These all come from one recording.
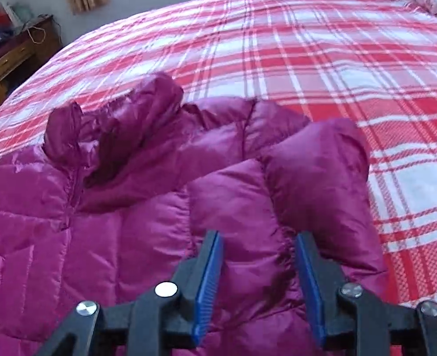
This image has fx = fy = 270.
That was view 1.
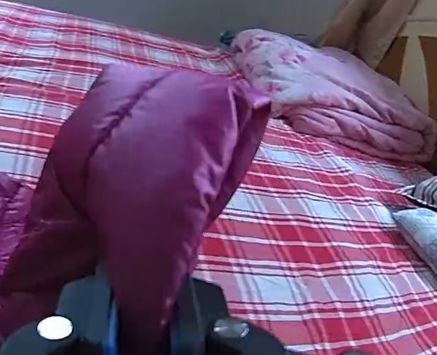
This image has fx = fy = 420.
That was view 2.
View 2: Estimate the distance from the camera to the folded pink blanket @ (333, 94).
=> Maybe 0.955 meters.
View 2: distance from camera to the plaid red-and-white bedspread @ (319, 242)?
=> Around 0.570 meters.
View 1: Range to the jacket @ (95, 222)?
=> 0.181 meters, roughly.
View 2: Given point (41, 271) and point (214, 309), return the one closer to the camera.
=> Point (214, 309), it seems.
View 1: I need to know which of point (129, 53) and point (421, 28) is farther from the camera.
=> It would be point (129, 53).
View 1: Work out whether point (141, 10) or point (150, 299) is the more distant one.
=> Point (141, 10) lies farther out.
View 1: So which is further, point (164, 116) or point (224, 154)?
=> It would be point (164, 116).
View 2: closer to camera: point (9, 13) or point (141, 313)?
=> That's point (141, 313).
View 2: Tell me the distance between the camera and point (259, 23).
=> Roughly 2.153 meters.
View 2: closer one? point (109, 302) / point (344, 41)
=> Point (109, 302) is closer to the camera.
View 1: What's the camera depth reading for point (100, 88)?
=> Roughly 0.426 meters from the viewpoint.
